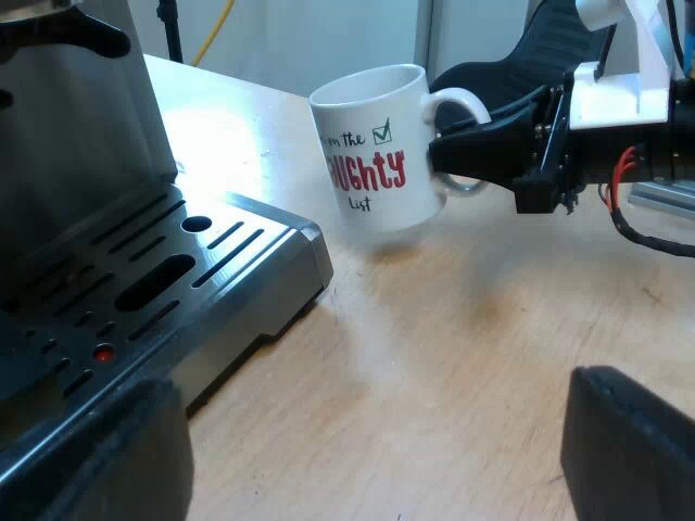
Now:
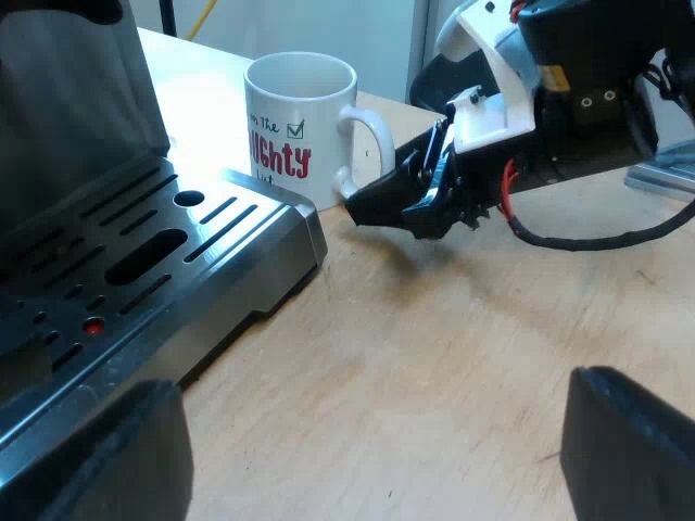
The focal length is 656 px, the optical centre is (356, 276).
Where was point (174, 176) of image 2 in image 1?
[182, 202]
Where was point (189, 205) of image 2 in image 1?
[197, 231]
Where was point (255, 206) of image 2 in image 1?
[262, 230]
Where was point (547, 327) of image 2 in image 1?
[554, 346]
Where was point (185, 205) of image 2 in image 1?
[192, 231]
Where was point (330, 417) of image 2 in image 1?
[338, 440]
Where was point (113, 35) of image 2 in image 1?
[122, 67]
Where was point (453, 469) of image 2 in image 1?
[462, 491]
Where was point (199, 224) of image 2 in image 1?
[206, 249]
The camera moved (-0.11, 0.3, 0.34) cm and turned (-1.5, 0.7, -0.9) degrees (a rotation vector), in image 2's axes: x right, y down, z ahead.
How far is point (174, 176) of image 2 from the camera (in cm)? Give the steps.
In image 1: (182, 202)
Lens distortion: small
Without the rotation = (182, 202) rotated by (1.5, -0.7, 0.9) degrees = (174, 181)
Parallax in y = 181 − 176 = 5 px, too small to triangulate
Estimated depth ≈ 43.0 cm
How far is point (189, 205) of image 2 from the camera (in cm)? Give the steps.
In image 1: (197, 231)
Lens distortion: small
Without the rotation = (197, 231) rotated by (1.5, -0.7, 0.9) degrees = (189, 211)
Parallax in y = 211 − 205 = 6 px, too small to triangulate
Estimated depth ≈ 41.7 cm
